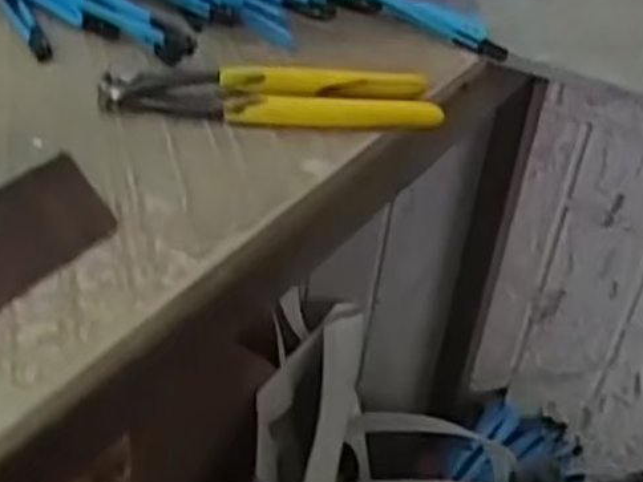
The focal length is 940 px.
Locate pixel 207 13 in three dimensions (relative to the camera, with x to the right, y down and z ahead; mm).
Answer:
(-67, -133, 551)

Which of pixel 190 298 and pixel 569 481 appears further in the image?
pixel 569 481

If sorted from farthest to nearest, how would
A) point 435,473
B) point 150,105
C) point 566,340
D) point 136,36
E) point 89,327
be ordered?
point 566,340 → point 435,473 → point 136,36 → point 150,105 → point 89,327

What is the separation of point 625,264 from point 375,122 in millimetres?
425

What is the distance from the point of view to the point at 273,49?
540mm

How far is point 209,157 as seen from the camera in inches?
16.86

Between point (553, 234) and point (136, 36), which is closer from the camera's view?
point (136, 36)

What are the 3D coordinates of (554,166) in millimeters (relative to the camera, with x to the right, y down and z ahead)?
(193, -62, 784)

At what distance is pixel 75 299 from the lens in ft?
1.082

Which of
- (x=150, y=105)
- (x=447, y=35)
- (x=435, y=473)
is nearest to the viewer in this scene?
(x=150, y=105)

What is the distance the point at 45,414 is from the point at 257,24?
0.315m

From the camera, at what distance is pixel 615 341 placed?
32.69 inches

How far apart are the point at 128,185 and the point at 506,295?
0.544 m

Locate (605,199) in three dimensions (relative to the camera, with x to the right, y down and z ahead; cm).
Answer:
(23.5, -3.4, 78.6)

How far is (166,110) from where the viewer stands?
45.3 cm

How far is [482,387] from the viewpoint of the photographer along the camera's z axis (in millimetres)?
925

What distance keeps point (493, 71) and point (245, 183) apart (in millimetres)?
224

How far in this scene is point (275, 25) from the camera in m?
0.547

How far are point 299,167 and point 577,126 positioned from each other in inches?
16.03

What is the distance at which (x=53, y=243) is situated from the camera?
353 mm

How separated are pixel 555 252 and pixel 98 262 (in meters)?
0.575

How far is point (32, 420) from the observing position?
291 mm

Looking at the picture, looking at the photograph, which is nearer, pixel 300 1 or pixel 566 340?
pixel 300 1
